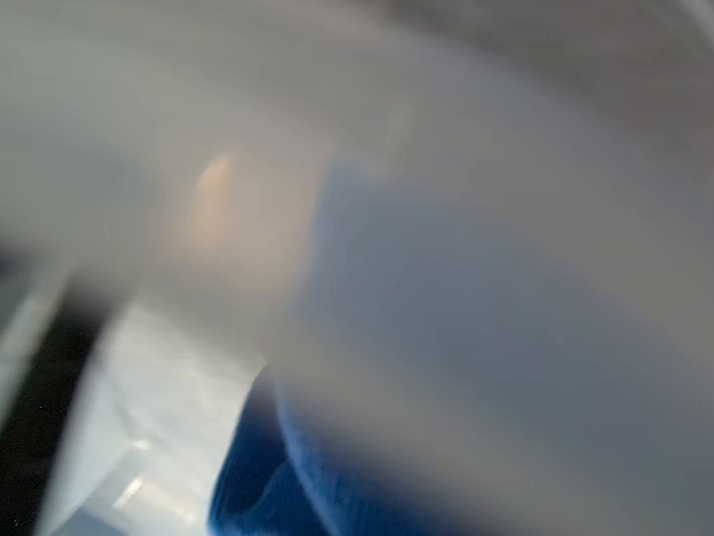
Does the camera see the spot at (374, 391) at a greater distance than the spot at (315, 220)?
Yes

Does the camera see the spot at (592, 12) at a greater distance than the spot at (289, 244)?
No

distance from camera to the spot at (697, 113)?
About 6.2 cm

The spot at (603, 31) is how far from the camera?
About 6.1 cm

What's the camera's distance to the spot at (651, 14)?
About 5.8 cm

